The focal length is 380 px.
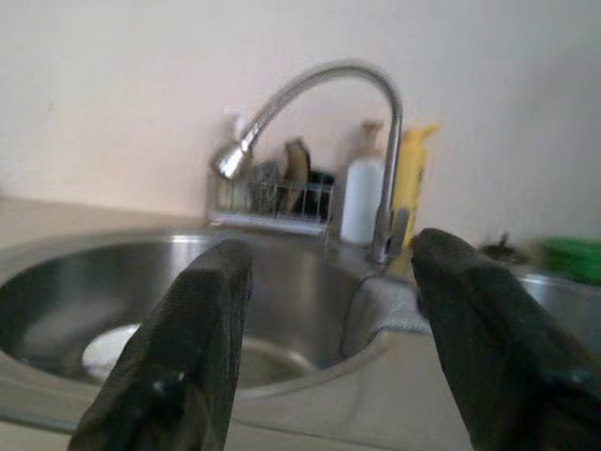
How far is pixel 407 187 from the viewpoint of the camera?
550mm

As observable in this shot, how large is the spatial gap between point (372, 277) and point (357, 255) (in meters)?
0.094

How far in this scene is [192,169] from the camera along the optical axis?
0.656 metres

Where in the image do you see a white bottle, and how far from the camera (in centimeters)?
[362, 199], 57.2 centimeters

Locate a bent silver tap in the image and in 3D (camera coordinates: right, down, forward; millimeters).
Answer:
[309,81], at (11, -185, 502)

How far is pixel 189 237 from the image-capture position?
0.562 m

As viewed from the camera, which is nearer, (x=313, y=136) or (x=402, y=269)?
(x=402, y=269)

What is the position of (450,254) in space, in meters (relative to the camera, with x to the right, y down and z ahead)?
(0.033, 0.007, 0.085)

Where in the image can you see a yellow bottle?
[409,183]

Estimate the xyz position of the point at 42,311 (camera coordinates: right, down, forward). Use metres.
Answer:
(-0.281, 0.098, 0.412)

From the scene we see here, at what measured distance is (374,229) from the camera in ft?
1.884

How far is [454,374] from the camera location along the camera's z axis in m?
0.079

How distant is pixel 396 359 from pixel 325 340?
222 millimetres

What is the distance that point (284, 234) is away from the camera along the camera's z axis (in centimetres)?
59.2

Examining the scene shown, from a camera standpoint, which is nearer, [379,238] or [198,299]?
[198,299]

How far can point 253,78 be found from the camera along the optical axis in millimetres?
616

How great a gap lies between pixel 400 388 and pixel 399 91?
472 millimetres

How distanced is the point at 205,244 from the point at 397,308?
1.015 feet

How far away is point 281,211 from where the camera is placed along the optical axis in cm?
59.7

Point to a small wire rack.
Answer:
(273, 203)

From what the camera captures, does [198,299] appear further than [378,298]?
No
